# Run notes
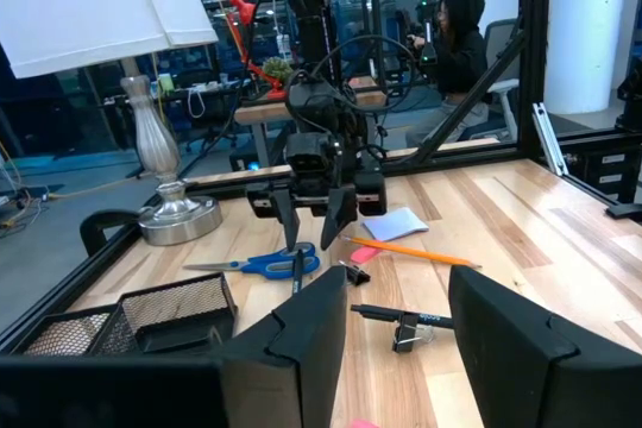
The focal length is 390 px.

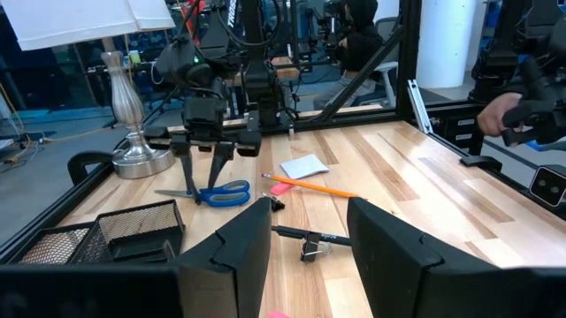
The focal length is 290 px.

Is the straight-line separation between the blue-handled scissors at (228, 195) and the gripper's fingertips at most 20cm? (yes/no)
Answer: No.
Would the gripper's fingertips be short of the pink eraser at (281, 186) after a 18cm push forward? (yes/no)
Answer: Yes.
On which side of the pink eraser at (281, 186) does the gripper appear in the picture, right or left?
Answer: Right.
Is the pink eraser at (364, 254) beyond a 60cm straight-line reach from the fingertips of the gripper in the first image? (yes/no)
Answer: No.
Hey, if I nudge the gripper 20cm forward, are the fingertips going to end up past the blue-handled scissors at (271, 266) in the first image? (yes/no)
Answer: No.
